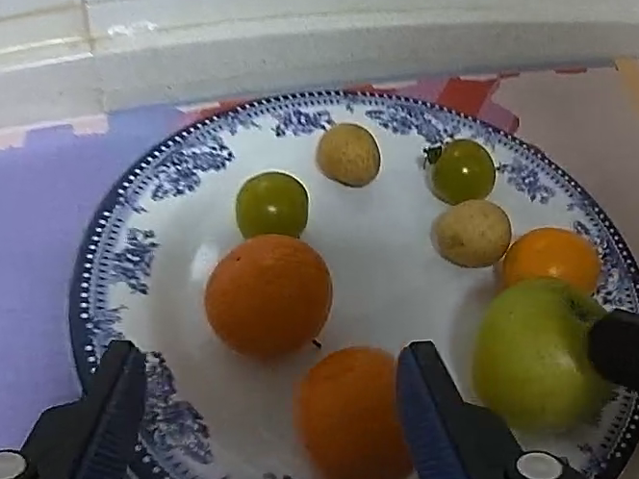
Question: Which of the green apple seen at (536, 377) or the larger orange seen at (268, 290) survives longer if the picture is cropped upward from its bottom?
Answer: the larger orange

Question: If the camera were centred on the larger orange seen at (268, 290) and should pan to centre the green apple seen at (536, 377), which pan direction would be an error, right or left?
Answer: left

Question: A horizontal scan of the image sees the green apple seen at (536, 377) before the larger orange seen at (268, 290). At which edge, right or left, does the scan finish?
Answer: left

